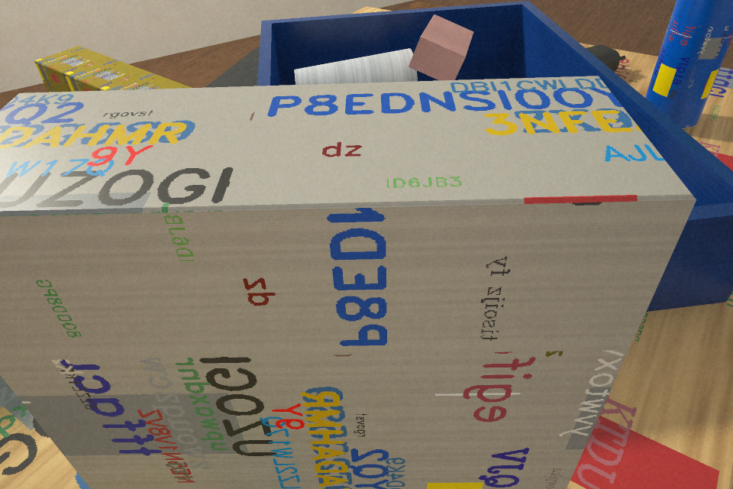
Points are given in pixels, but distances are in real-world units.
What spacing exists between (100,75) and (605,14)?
326.5 centimetres

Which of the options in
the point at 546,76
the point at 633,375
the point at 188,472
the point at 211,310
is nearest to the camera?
the point at 211,310

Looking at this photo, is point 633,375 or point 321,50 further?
point 321,50

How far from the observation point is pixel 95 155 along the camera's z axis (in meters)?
0.126

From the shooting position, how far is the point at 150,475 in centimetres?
18.1

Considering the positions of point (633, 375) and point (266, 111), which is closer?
point (266, 111)

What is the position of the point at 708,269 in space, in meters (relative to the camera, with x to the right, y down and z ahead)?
(0.209, 0.015, 0.328)

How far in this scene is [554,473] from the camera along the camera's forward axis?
17.9 centimetres

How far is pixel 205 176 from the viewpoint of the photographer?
4.62 inches

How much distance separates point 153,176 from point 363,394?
0.262 ft

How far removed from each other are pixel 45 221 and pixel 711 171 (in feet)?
1.197

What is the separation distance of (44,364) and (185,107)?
0.078 meters

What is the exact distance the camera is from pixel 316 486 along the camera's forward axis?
186mm

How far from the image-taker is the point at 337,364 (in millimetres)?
141

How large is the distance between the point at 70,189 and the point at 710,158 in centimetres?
36.9

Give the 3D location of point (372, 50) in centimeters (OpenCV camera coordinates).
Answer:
(0.7, -22.1, 60.8)

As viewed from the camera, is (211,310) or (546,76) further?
(546,76)

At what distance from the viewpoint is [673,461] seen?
0.893ft

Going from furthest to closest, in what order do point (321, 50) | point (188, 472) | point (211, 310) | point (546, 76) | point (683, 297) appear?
point (321, 50), point (546, 76), point (683, 297), point (188, 472), point (211, 310)

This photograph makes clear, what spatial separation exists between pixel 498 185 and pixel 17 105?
132mm

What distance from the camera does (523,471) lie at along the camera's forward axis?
7.01 inches

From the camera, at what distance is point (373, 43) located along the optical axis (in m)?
0.604

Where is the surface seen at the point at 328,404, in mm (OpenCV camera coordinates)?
(-11, 46, 153)
